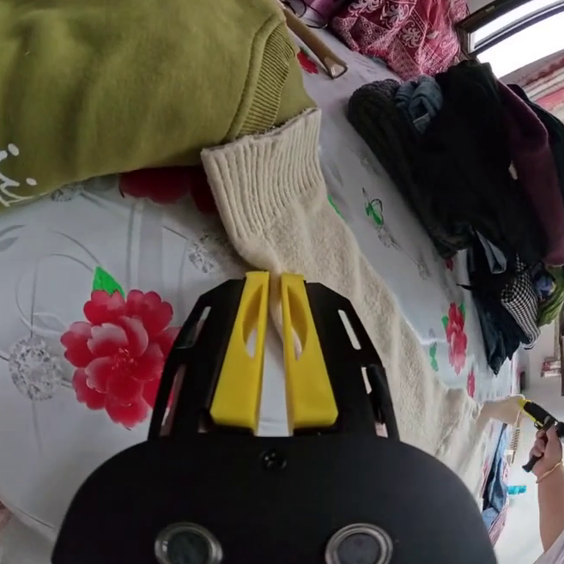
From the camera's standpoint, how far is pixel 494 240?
521 mm

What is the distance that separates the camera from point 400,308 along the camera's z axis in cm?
42.2

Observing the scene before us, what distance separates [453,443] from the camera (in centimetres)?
45.4

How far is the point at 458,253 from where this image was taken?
2.499 ft
